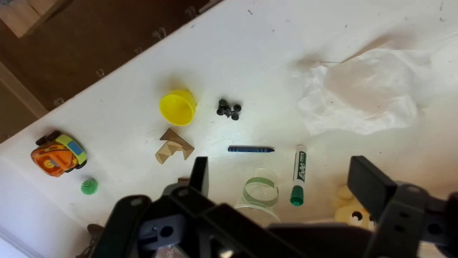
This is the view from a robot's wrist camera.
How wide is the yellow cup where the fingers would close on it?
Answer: Maybe 61 millimeters.
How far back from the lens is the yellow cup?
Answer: About 435 millimeters.
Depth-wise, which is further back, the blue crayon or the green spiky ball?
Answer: It's the green spiky ball.
